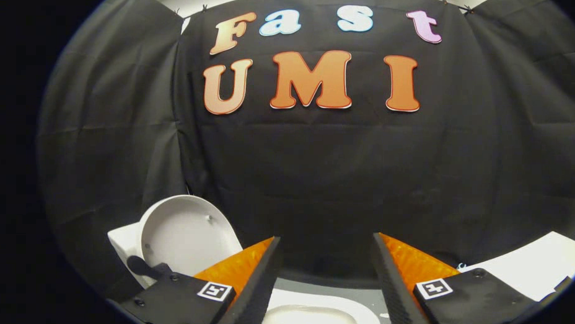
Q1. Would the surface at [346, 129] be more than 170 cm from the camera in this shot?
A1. no

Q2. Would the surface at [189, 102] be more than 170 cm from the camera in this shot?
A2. no

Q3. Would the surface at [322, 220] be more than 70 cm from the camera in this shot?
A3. yes

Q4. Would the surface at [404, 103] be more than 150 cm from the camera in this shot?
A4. no

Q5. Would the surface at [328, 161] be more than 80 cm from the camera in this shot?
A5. yes

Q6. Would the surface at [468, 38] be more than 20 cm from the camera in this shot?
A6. yes

